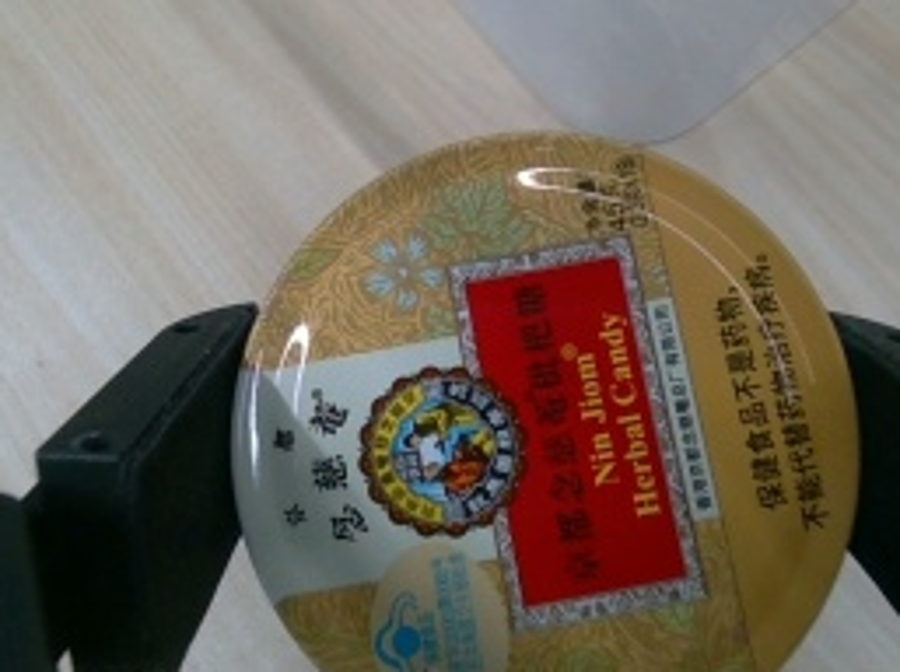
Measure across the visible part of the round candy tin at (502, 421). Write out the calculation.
Actual size: about 6.4 cm
Endpoints: (239, 421), (852, 421)
Apparent size = 852 - 239 = 613 px
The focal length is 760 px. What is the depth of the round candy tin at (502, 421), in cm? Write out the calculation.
Distance = focal length * actual size / apparent size = 760 * 6.4 / 613 = 7.9 cm
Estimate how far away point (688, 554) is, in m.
0.077
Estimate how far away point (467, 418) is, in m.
0.079
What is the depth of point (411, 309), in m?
0.080
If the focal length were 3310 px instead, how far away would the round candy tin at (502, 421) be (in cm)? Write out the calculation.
Distance = focal length * actual size / apparent size = 3310 * 6.4 / 613 = 34.6 cm
